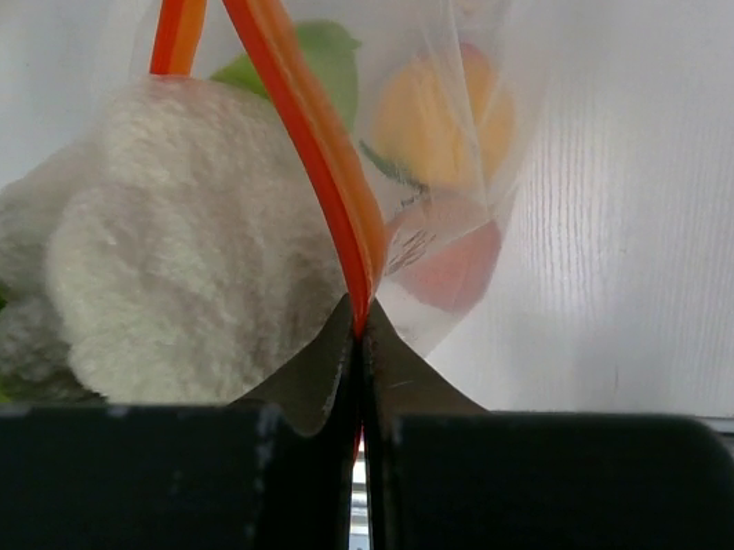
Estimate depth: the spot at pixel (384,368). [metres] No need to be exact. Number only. 0.10
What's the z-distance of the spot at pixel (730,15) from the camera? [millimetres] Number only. 328
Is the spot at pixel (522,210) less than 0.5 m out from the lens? Yep
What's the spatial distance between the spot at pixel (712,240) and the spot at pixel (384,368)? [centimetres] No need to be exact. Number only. 35
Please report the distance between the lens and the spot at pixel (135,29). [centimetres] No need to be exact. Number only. 38
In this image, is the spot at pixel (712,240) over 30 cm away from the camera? Yep
